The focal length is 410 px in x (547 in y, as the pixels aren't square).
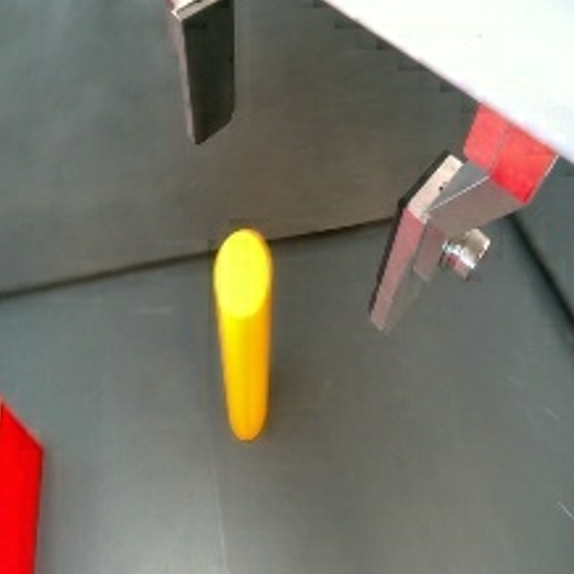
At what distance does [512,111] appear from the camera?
0.072 meters

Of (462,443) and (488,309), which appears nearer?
(462,443)

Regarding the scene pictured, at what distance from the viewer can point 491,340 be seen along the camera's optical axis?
0.930ft

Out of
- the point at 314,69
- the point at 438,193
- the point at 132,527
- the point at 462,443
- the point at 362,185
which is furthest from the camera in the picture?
the point at 362,185

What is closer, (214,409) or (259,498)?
(259,498)

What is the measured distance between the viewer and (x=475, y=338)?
0.284 m

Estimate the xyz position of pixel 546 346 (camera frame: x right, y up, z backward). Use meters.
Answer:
(0.173, -0.030, -0.284)

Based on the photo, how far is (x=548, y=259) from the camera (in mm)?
305

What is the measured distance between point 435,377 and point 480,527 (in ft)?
0.225

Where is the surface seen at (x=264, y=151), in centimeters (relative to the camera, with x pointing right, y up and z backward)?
(-1.6, 7.2, -29.2)

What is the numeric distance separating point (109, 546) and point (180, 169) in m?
0.180

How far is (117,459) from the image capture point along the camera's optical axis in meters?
0.233

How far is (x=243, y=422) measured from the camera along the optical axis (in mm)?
227

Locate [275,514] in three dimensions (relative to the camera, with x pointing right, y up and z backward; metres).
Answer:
(-0.007, -0.093, -0.225)

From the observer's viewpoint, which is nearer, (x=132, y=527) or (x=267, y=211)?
(x=132, y=527)

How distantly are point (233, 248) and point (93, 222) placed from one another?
0.493ft

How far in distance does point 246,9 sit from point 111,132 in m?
0.110

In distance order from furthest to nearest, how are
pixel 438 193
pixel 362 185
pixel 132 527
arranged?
pixel 362 185, pixel 132 527, pixel 438 193

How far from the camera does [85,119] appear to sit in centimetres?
26.5

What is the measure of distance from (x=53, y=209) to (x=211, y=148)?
0.112 metres

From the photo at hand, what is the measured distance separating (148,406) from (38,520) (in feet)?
0.237

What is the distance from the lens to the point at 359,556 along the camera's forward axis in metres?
0.218

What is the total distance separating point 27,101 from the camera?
25.6cm
